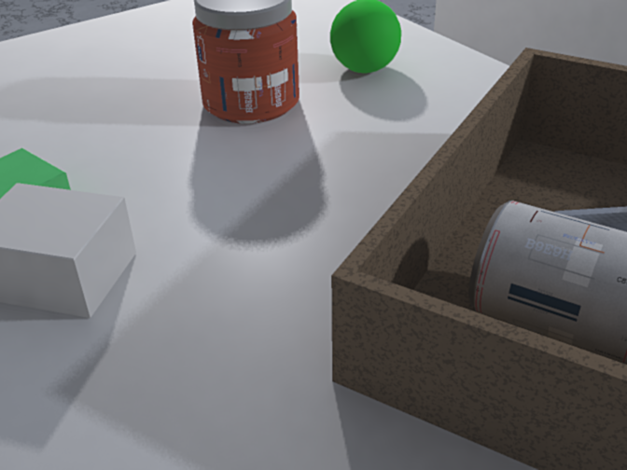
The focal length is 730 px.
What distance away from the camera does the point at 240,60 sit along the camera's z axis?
584 mm

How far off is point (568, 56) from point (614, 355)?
25.3 centimetres

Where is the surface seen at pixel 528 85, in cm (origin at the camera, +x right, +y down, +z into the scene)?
(16.3, -11.3, 55.9)

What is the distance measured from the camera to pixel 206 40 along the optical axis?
1.919 feet

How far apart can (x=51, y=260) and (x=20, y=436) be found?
3.89 inches

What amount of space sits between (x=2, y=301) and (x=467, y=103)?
0.411 m

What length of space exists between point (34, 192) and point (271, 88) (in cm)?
22.2

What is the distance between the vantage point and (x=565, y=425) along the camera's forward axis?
325 millimetres

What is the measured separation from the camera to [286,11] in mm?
587

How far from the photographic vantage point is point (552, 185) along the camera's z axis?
53.5 cm

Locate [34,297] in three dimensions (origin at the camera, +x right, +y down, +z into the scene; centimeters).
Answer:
(-16.8, 3.7, 43.9)

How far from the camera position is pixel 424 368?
0.352 metres

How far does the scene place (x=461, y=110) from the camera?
2.084 feet

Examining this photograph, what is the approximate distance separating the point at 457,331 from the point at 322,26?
54.1 centimetres

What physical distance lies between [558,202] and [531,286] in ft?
0.518

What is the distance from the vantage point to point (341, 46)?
0.665 m

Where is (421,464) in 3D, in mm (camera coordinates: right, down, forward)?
(52, 110, 353)

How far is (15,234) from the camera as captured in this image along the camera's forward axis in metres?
0.429
